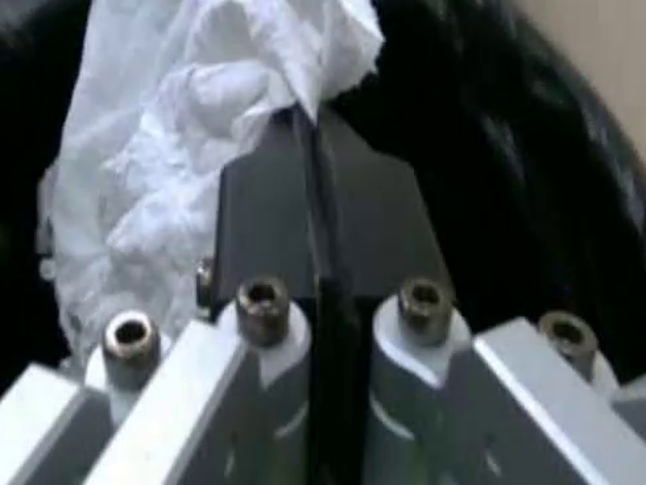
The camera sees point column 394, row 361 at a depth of 9 centimetres.
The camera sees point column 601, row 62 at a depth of 109 centimetres.
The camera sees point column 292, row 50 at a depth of 13 centimetres.
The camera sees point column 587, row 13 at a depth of 109 centimetres.
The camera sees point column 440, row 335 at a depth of 9 centimetres.
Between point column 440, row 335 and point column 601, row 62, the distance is 111 centimetres.
